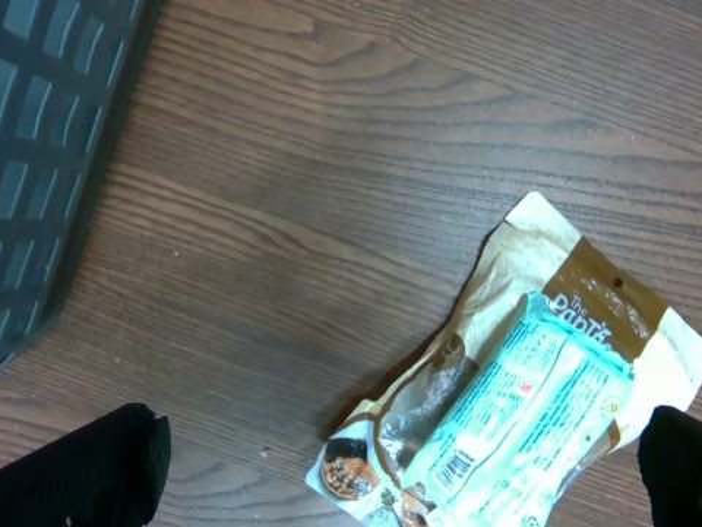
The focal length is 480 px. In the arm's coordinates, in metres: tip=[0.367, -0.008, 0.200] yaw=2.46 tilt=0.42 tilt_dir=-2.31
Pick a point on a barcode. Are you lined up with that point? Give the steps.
Barcode: pixel (455, 469)
Spot straight below the gripper: (376, 306)
Gap right in the picture ≈ 0.043 m
Gap up in the picture ≈ -0.082 m
Picture right, in the arm's axes = (cos(yaw), sin(yaw)) = (cos(2.46), sin(2.46)) = (-0.777, 0.630)
Picture up, in the arm's axes = (-sin(yaw), cos(yaw)) = (-0.630, -0.777)
Move = gap right × picture right + gap up × picture up = 0.043 × (-0.777, 0.630) + (-0.082) × (-0.630, -0.777) = (0.018, 0.091) m
Target = tip + move = (0.367, -0.008) + (0.018, 0.091) = (0.385, 0.083) m
Distance to move = √(0.018² + 0.091²) = 0.093 m
Lined up (within 0.02 m)? 0.093 ≥ 0.02, so no
